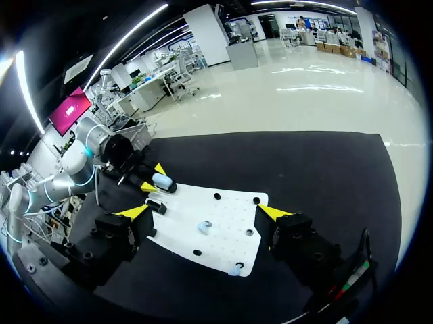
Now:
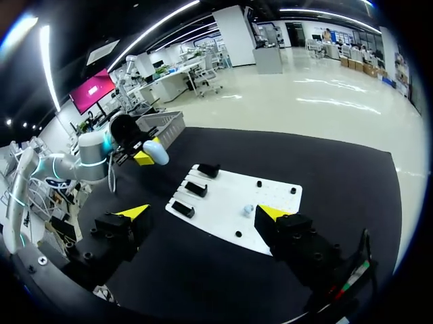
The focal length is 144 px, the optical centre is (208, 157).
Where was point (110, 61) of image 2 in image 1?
[86, 77]
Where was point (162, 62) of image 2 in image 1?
[138, 71]
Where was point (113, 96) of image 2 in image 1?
[94, 112]
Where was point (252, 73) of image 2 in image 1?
[228, 71]
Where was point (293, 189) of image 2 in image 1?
[258, 198]
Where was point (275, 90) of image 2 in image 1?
[252, 84]
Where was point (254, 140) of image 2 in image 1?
[217, 144]
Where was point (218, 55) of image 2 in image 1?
[193, 56]
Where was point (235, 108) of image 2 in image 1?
[213, 108]
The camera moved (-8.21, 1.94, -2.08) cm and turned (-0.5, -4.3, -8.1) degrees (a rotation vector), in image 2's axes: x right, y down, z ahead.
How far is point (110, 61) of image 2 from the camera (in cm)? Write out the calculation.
In image 1: (86, 77)
Lens distortion: too large to triangulate
Depth ~ 342.1 cm
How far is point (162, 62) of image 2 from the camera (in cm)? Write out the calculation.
In image 1: (138, 71)
Lens distortion: too large to triangulate
Depth ~ 478.2 cm
